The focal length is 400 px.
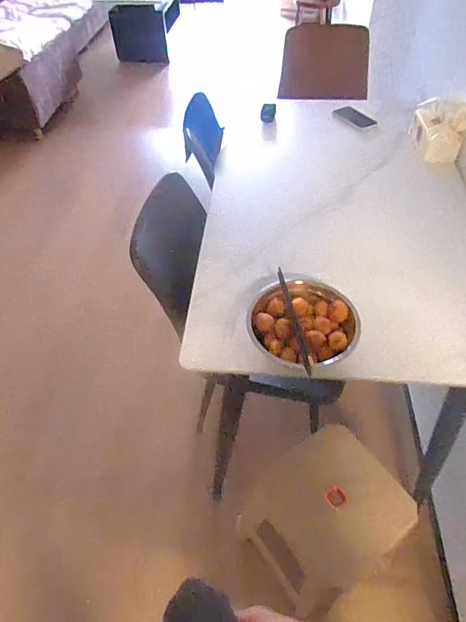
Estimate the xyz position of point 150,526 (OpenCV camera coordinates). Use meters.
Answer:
(-0.287, 0.747, 1.406)

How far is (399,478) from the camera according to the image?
1.289 m

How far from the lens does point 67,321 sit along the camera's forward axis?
198.0 cm

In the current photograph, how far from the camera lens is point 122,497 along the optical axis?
1.463m

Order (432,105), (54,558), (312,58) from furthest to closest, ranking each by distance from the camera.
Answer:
(312,58) → (54,558) → (432,105)

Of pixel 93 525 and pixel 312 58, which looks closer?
pixel 93 525

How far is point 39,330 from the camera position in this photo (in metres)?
1.912

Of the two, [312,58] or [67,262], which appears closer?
[312,58]

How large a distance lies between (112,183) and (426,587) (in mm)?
2481

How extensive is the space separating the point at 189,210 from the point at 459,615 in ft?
4.087

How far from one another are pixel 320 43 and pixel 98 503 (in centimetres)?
194.9

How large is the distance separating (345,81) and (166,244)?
123.0 centimetres

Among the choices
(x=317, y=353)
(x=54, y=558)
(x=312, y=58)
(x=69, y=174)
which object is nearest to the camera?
(x=317, y=353)

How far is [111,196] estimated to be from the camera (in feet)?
8.109

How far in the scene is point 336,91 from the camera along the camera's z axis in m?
1.678

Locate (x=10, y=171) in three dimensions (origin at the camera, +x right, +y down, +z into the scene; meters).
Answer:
(-1.380, -0.865, 2.510)

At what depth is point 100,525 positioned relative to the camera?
4.561ft

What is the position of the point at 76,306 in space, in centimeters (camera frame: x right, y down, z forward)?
(-79.0, -2.2, 203.6)

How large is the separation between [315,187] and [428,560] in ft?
3.566

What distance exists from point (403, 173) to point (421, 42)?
0.594m

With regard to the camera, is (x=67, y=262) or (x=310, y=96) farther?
(x=67, y=262)

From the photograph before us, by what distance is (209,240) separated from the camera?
1.004 meters

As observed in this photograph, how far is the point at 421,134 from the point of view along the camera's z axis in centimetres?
117.6
